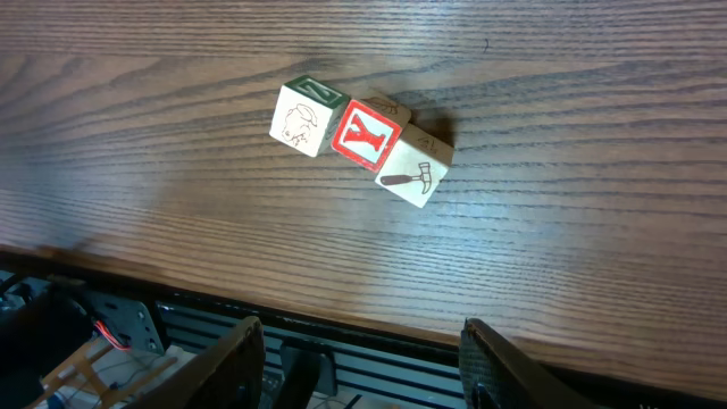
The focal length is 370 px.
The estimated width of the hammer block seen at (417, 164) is 3 centimeters.
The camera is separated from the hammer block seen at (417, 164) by 19 centimeters.
